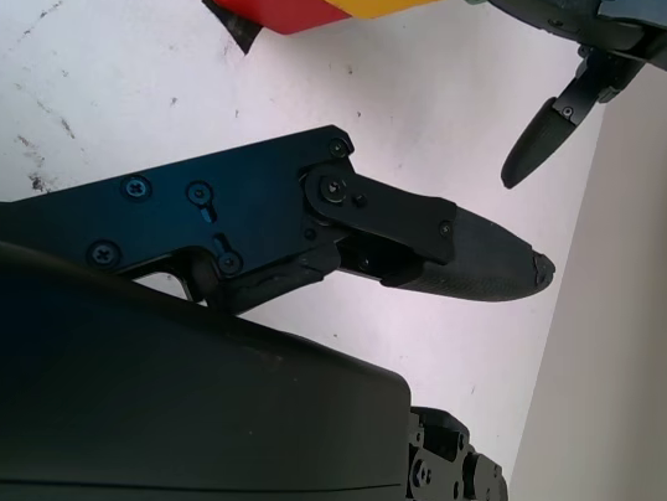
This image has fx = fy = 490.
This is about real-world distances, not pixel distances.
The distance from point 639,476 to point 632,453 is 3.7 centimetres.
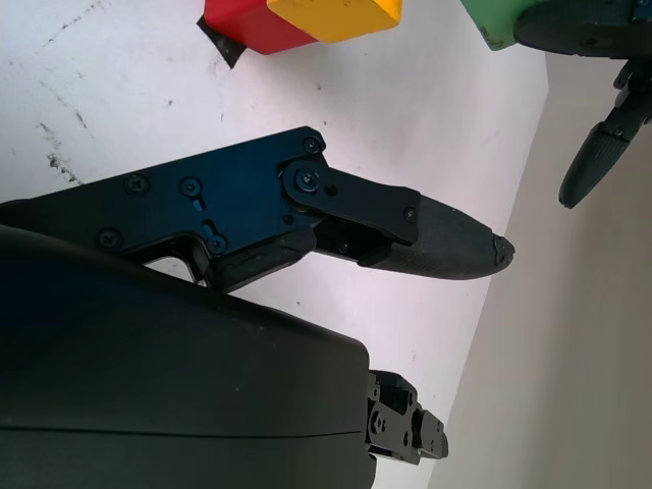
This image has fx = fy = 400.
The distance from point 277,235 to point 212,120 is 16.6 centimetres.
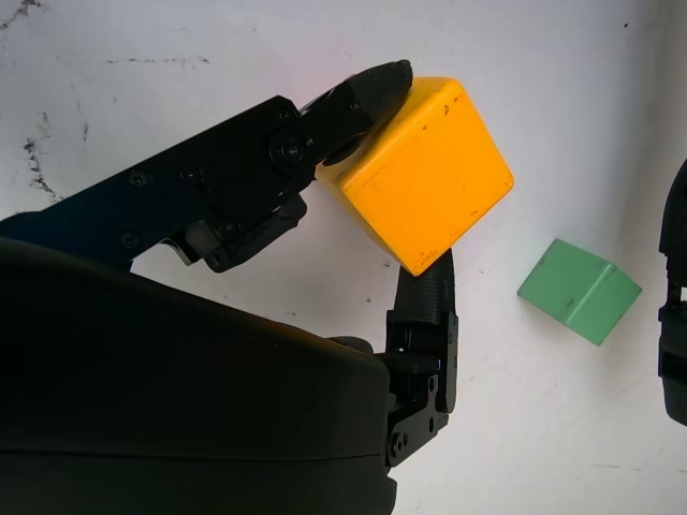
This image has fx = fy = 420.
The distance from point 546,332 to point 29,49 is 36.0 centimetres.
